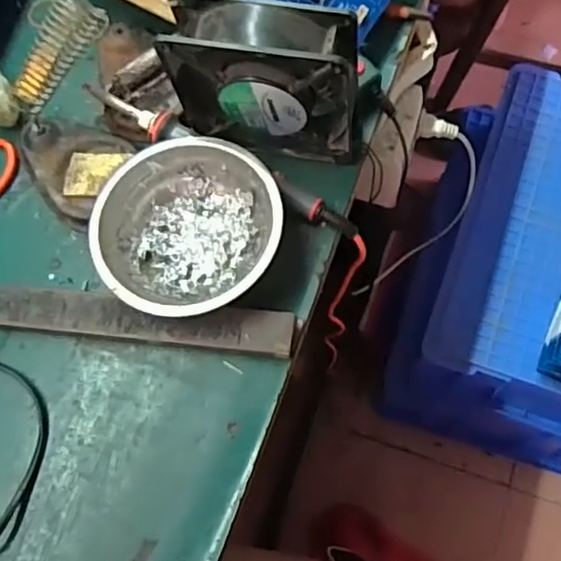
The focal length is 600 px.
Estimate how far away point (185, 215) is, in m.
0.40
